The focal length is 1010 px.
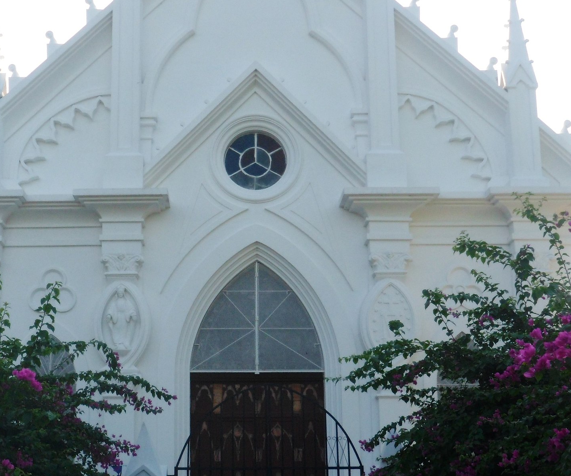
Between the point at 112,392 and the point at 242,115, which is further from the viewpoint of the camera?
the point at 242,115

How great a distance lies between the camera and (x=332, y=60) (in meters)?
15.6

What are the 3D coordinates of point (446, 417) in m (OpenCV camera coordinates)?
(1.60, 1.78, 10.01)

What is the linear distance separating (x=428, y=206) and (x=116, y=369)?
5782 mm

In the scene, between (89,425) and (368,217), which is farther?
(368,217)

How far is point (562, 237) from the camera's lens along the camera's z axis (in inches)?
577

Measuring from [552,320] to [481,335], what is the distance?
3.51 ft

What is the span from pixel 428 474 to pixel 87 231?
22.4 ft

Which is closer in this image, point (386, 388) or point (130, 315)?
point (386, 388)

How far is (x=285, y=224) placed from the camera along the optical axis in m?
14.6

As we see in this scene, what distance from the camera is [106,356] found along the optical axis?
1248cm

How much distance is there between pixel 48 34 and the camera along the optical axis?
50.8ft

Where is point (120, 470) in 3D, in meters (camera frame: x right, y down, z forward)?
(-1.82, 2.55, 10.95)

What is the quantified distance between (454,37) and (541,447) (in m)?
9.14

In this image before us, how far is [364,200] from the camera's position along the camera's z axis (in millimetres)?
14287

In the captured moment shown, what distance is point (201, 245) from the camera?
14.5 meters

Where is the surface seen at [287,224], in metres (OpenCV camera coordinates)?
(0.02, -0.19, 14.62)

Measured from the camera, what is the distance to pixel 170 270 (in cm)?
1431

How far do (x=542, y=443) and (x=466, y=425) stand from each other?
211 centimetres

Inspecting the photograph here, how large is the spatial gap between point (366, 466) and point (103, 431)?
13.8 ft

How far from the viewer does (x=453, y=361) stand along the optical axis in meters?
10.4
